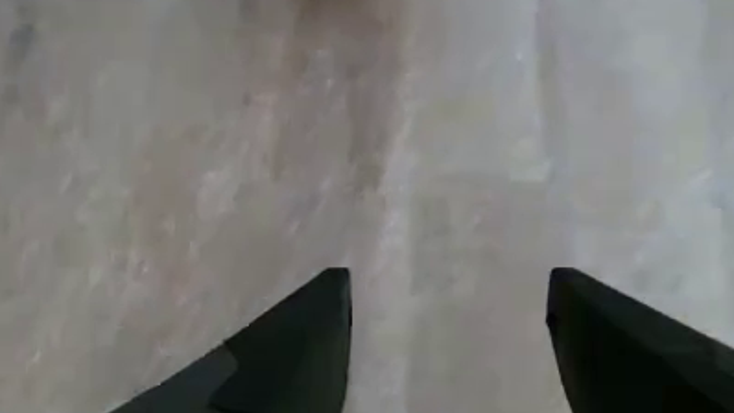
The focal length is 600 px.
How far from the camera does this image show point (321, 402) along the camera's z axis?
82 mm

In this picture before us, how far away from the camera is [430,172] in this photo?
189 millimetres

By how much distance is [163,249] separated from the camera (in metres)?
0.17

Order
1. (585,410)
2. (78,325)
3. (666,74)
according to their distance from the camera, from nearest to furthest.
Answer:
(585,410) < (78,325) < (666,74)

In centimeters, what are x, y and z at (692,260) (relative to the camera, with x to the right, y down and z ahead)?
(10.6, 1.8, 18.8)

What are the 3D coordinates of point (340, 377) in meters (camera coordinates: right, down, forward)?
(-0.004, 0.027, 0.095)

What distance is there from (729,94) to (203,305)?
0.648 feet

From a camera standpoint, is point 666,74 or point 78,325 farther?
point 666,74

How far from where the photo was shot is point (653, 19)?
0.22 m

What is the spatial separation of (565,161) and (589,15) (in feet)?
0.21

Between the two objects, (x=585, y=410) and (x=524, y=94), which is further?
(x=524, y=94)

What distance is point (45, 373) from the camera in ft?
0.52

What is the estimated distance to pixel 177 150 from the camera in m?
0.18

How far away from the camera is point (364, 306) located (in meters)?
0.17

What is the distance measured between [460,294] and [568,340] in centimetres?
8.1

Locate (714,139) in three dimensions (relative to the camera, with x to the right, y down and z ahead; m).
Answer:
(0.125, -0.024, 0.205)

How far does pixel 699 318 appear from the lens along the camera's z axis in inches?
7.13

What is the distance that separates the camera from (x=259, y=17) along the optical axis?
7.95 inches

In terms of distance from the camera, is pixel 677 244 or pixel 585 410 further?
pixel 677 244

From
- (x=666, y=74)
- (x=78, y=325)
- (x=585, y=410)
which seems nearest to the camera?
(x=585, y=410)

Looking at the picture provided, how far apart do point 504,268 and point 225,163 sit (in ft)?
0.29

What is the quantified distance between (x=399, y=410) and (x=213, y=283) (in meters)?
0.06

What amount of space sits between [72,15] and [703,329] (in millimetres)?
223
